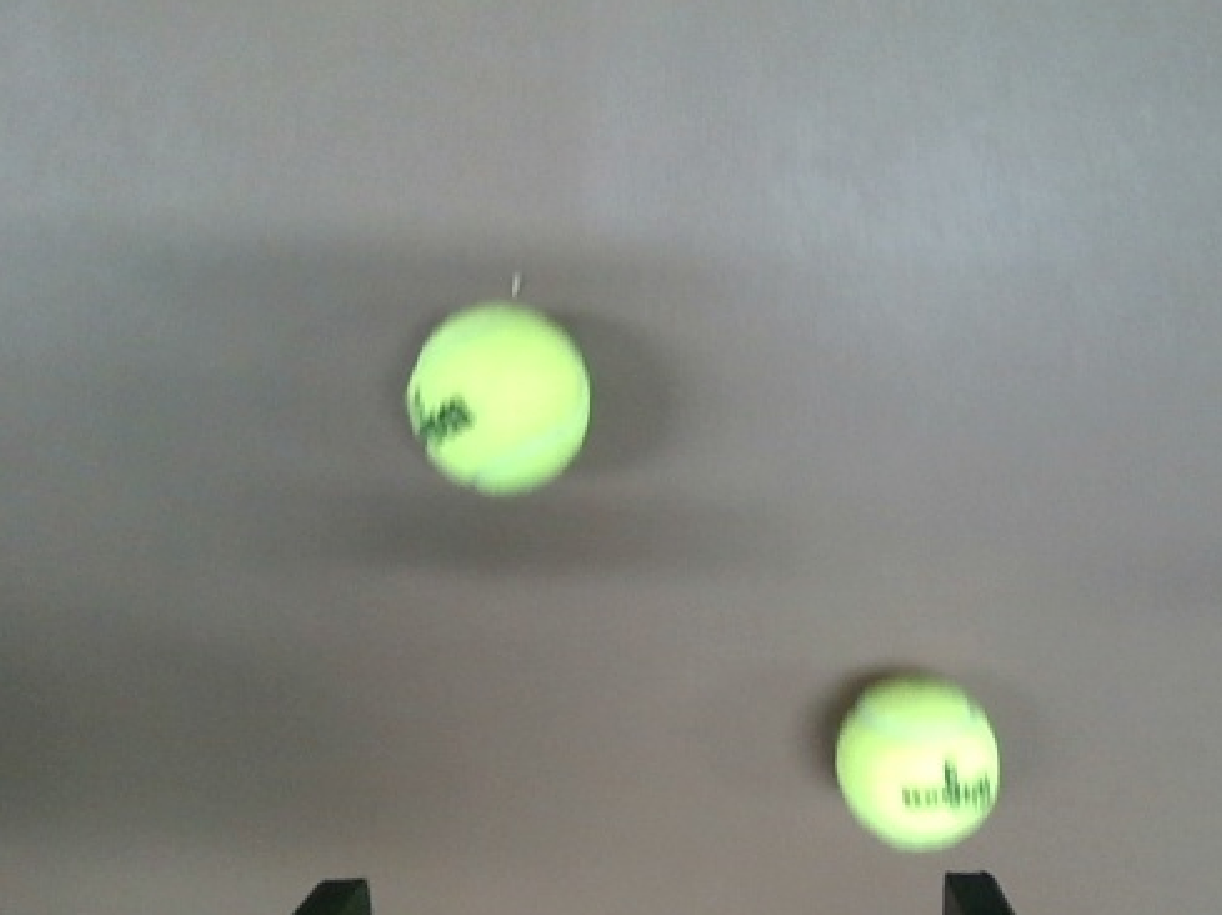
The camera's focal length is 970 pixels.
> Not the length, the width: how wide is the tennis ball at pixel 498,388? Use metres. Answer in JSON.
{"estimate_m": 0.065}
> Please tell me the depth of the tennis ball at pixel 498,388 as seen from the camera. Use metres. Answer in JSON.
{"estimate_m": 0.339}
